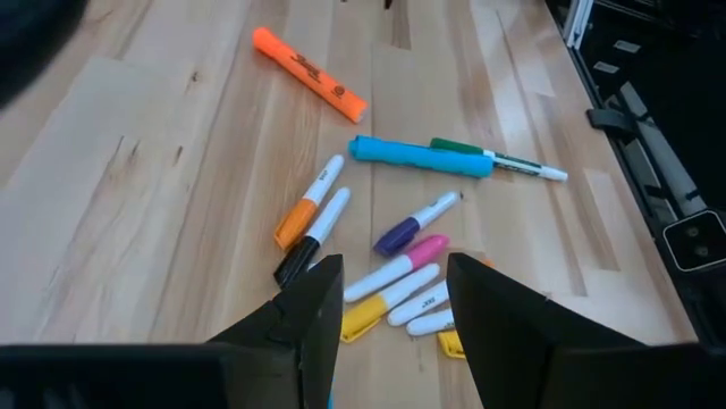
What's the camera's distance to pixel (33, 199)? Roughly 20.9 cm.
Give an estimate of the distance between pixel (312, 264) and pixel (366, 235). Roughly 4.6 cm.
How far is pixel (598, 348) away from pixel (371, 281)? Roughly 18.0 cm.
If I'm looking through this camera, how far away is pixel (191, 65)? Roughly 29.3 cm.
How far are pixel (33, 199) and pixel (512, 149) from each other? Roughly 36.3 cm.
